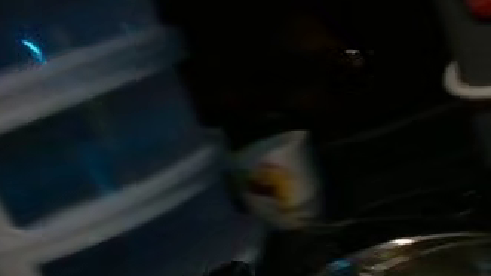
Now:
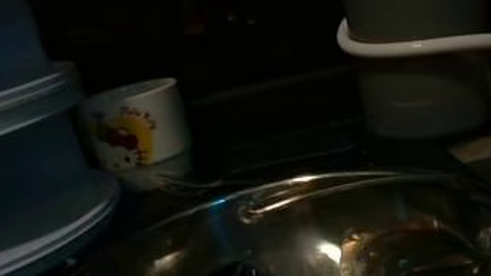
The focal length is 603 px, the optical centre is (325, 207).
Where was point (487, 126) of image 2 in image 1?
out of view
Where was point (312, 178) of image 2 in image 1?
[413, 241]
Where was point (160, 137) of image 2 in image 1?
[296, 184]
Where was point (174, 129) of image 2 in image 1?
[307, 176]
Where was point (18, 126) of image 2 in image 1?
[185, 197]
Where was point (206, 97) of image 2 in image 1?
[335, 141]
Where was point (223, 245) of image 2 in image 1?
out of view
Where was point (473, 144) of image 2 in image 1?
out of view
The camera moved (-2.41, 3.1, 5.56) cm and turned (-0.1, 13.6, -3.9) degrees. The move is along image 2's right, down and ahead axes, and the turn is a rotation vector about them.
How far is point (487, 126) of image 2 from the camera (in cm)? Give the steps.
In image 1: out of view, so can't triangulate
Depth by eye ≈ 51.3 cm
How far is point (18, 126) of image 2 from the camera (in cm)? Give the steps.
In image 1: (185, 197)
Lens distortion: small
Without the rotation = (185, 197) rotated by (0.1, -13.6, 3.9) degrees = (23, 179)
Parallax in y = 179 - 126 = 53 px
Pixels from centre = 179 - 207 = -28 px
Depth = (focal length * move down - pixels from centre * move ahead) / parallax = (603 * 3.1 - (-28) * 5.56) / 53 = (1869.3 - (-155.68)) / 53 = 2024.98 / 53 = 38.2 cm
